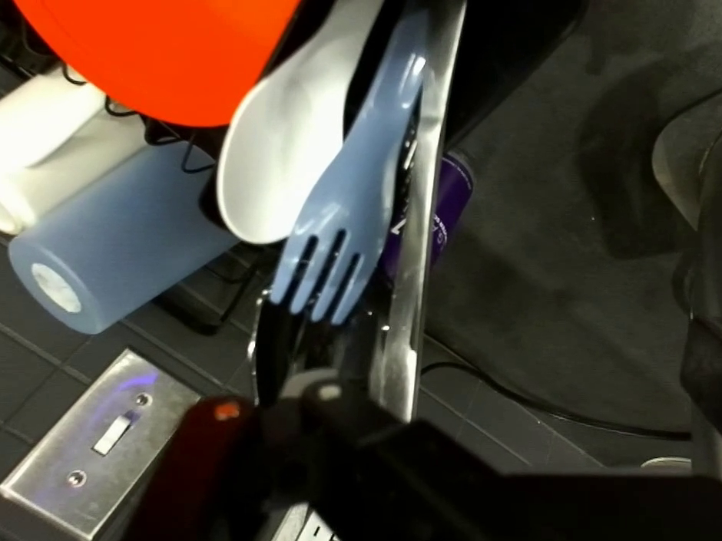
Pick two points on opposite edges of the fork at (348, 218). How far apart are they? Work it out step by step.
Physical size ≈ 8.3 cm
Endpoints: (302, 312), (422, 72)
Size in the image = √((422 - 302)² + (312 - 72)²) = 268 px
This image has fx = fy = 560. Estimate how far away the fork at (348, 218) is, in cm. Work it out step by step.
Depth = focal length · physical size / size in the image = 560 · 8.3 / 268 = 17.3 cm
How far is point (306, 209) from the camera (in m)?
0.164
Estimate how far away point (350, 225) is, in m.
0.168
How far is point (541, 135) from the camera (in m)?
0.331
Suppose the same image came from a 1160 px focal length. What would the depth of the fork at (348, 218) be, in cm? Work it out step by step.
Depth = focal length · physical size / size in the image = 1160 · 8.3 / 268 = 35.9 cm
